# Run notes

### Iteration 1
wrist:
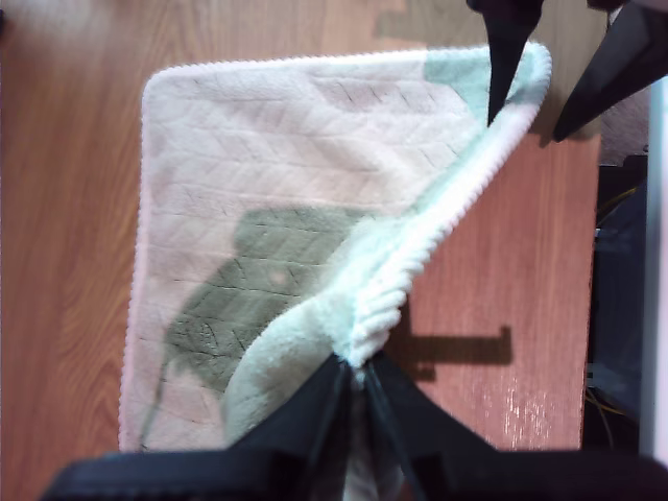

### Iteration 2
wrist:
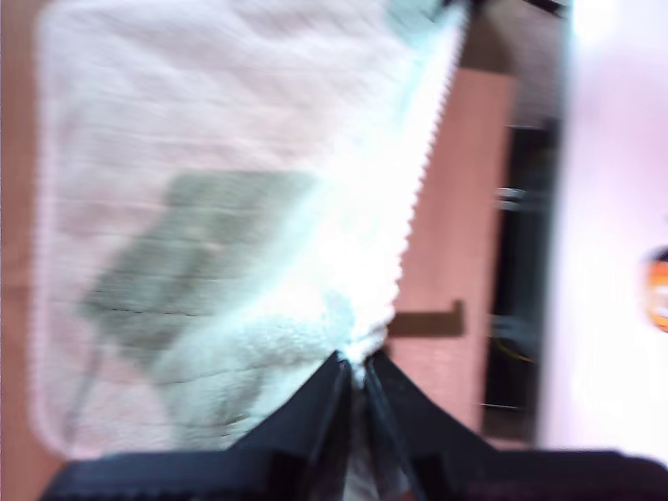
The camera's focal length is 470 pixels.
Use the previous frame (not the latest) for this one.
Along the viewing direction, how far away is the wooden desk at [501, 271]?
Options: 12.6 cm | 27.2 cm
27.2 cm

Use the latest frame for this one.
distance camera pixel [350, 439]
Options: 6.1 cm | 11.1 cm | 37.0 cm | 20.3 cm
11.1 cm

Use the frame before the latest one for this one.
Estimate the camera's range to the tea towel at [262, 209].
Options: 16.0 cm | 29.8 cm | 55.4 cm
29.8 cm

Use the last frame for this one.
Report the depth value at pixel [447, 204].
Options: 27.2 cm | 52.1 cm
27.2 cm

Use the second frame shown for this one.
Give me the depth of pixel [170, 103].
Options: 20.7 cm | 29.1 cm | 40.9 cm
29.1 cm

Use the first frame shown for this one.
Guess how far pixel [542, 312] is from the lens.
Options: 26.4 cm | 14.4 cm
26.4 cm

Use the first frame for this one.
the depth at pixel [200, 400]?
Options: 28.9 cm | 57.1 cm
28.9 cm

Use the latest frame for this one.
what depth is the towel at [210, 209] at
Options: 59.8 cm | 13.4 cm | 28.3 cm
28.3 cm

